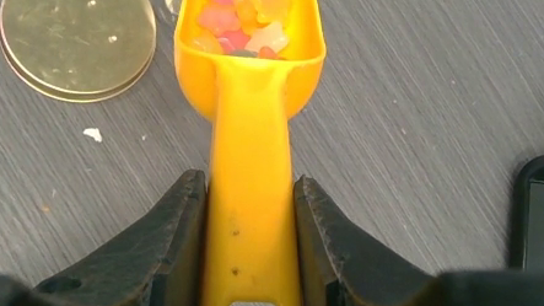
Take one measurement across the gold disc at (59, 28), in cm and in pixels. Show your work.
True span ≈ 8.1 cm
Endpoints: (0, 28), (155, 28)
Apparent span = 155 − 0 = 155 px
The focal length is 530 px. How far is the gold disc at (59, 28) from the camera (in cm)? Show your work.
Distance = focal length × true span / apparent span = 530 × 8.1 / 155 = 27.7 cm
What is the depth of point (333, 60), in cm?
36.0
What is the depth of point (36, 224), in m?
0.268
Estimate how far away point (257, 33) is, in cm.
23.1
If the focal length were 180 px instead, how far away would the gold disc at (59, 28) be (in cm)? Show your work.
Distance = focal length × true span / apparent span = 180 × 8.1 / 155 = 9.4 cm
